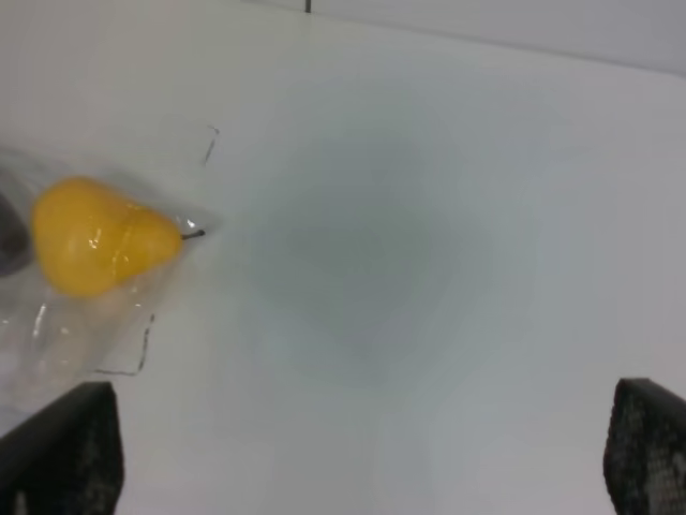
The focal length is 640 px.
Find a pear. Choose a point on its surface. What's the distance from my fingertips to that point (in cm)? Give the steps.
Where the fingertips would meet: at (366, 427), depth ~ 12.0 cm
Pear: at (98, 250), depth ~ 41.6 cm
Ahead = object depth - fingertip depth = 41.6 - 12.0 = 29.6 cm
Right of the fingertips ~ -16.0 cm
Down from the fingertips ~ -3.7 cm
Total distance = sqrt(ahead**2 + right**2 + down**2) = sqrt(29.6**2 + (-16.0)**2 + (-3.7)**2) = 33.9 cm
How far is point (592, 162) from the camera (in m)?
0.53
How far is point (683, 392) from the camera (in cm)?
42.4
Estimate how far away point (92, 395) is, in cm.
10.9
